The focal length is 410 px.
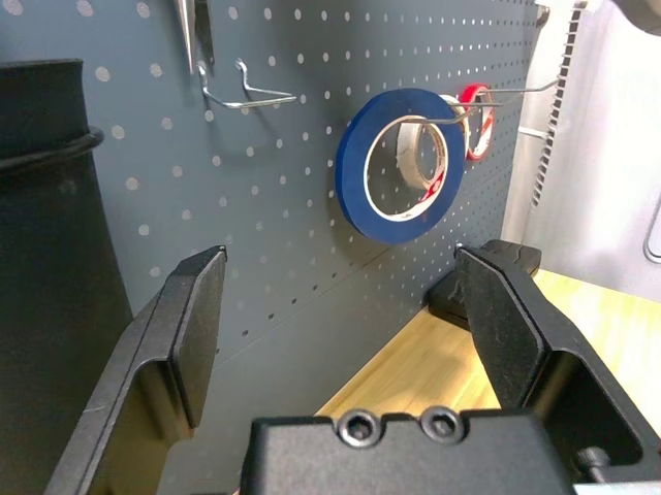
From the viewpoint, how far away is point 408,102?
1.017 ft

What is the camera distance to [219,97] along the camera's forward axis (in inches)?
8.56

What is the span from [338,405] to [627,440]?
1.209 feet

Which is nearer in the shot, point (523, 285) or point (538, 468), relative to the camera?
point (538, 468)

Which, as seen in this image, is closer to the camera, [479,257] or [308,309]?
[479,257]

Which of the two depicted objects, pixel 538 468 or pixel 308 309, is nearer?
pixel 538 468

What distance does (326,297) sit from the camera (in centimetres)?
35.6

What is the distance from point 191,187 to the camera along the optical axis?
0.720ft

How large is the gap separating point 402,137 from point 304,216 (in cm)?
13.5

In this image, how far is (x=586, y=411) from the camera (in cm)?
7.7

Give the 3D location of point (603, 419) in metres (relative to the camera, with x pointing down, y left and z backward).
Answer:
(0.031, -0.050, -0.073)

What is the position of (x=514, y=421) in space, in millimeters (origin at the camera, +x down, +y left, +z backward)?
(26, -28, -62)

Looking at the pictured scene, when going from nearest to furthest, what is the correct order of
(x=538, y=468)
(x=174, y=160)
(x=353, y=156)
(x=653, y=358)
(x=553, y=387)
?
1. (x=538, y=468)
2. (x=553, y=387)
3. (x=174, y=160)
4. (x=353, y=156)
5. (x=653, y=358)

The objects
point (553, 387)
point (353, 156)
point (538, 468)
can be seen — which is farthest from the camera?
point (353, 156)

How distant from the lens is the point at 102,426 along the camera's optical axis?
0.065m

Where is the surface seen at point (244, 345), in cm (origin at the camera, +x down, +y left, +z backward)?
(6.7, 5.9, -28.4)

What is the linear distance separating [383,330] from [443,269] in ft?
0.516

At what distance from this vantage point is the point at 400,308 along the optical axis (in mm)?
493

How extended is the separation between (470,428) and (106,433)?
57mm

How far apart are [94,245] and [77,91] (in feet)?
0.119

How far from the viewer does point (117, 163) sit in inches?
7.27

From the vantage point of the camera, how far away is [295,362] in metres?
0.341

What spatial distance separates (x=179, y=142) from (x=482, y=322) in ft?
0.554
